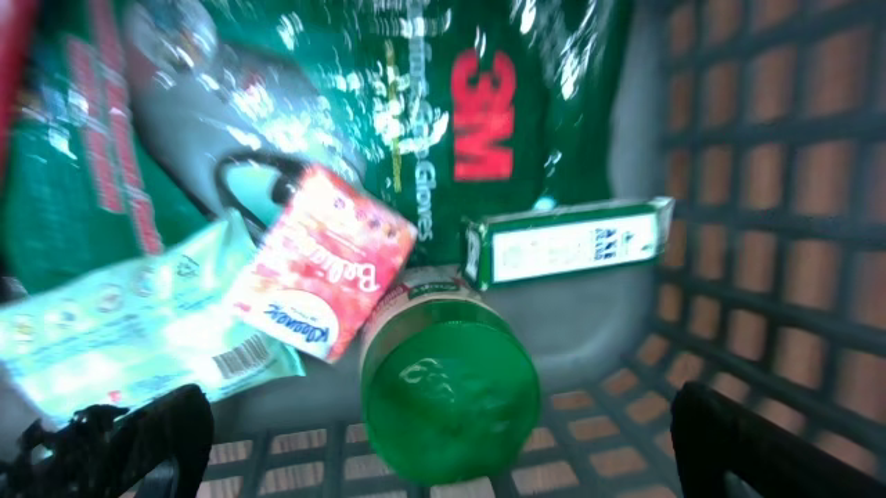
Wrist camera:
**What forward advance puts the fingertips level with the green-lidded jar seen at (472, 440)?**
Still 3.0 cm.

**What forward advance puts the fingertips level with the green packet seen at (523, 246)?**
Still 11.4 cm.

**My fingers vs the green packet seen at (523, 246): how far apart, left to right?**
3.6 cm to the right, roughly.

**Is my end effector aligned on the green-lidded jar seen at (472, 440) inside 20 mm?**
no

